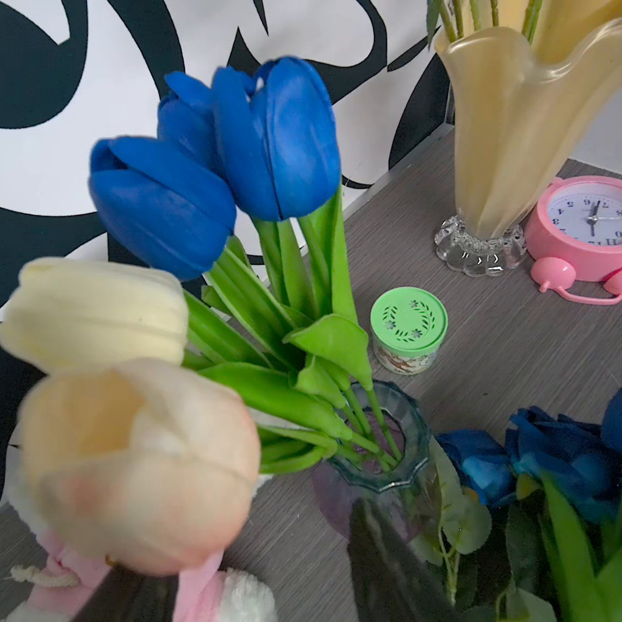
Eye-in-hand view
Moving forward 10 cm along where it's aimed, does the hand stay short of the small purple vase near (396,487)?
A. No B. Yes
A.
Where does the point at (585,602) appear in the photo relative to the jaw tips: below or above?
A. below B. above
A.
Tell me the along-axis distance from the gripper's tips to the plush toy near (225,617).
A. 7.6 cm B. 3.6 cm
A.
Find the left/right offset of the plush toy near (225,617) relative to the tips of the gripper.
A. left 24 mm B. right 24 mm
A.
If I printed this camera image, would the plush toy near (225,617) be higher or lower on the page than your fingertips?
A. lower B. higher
A.
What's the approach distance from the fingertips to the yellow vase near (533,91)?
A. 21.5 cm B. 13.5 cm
A.
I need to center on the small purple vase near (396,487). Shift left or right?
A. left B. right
B.
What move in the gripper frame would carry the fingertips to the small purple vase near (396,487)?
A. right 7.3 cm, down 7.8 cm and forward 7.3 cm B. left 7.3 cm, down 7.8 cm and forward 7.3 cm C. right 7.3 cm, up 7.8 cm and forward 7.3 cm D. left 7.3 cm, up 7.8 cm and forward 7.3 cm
A.
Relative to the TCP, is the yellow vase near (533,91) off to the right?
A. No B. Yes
B.
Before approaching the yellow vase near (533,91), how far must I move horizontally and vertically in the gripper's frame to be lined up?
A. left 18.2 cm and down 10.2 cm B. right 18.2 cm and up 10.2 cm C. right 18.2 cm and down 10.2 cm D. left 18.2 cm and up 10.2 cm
B.
